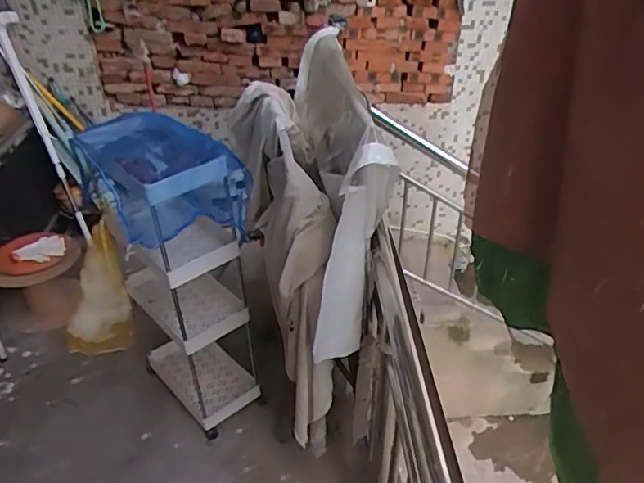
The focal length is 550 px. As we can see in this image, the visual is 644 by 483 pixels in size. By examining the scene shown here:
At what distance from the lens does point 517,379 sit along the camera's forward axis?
2689mm

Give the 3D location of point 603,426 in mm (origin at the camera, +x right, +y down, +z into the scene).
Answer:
(526, 345, 1002)

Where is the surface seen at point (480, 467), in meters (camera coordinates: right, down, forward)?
(0.774, 1.102, 2.645)

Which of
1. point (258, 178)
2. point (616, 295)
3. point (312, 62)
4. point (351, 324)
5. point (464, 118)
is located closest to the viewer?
point (616, 295)

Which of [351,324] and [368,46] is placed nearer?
[351,324]

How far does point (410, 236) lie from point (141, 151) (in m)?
1.721

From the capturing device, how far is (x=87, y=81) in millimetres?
2206

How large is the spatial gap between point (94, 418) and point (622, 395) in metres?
1.491

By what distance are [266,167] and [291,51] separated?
107.1 cm

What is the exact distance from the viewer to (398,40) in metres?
2.233

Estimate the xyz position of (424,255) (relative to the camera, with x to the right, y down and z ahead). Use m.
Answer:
(0.477, 0.066, 2.541)

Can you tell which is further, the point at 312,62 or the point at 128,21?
the point at 128,21

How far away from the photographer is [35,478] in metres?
1.573

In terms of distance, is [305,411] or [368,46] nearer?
[305,411]

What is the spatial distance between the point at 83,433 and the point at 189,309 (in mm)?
492

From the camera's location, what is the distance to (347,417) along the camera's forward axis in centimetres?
173.8

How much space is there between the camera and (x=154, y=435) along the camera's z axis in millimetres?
1698

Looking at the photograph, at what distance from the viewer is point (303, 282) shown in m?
1.220

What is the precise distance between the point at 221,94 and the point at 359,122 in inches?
48.08

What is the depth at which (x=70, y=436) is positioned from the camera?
5.526ft

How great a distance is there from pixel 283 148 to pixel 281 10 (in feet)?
3.313

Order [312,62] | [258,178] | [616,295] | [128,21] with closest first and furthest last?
1. [616,295]
2. [258,178]
3. [312,62]
4. [128,21]

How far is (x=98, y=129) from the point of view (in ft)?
4.577
